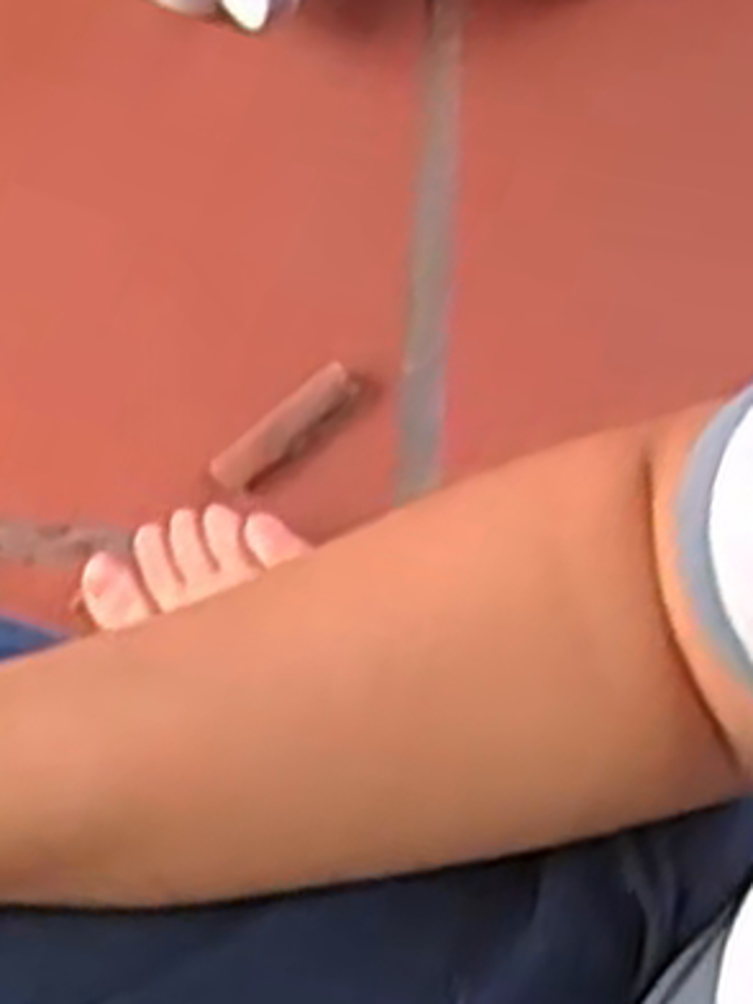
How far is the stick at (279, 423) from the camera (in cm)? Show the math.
Opposite edges: (216, 489), (356, 372)
True size ≈ 7.5 cm
Apparent size = √((356 - 216)² + (489 - 372)²) = 182 px
Focal length ≈ 1950 px
Distance = focal length × true size / apparent size = 1950 × 7.5 / 182 = 80.4 cm
